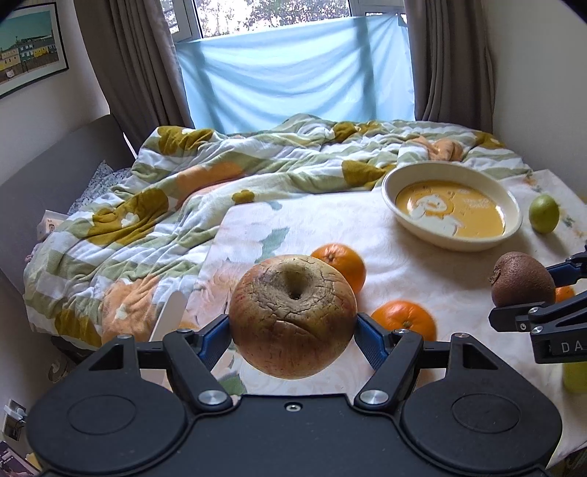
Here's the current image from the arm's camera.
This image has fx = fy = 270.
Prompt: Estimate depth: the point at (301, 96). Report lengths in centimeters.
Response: about 131.4 cm

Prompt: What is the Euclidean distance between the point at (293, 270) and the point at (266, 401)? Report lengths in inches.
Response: about 2.8 in

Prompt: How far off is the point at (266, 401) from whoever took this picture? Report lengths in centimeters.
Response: about 6.1 cm

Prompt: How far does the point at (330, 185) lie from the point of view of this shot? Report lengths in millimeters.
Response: about 744 mm

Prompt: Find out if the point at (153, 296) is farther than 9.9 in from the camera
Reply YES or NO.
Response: YES

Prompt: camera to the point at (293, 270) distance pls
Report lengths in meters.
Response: about 0.126 m

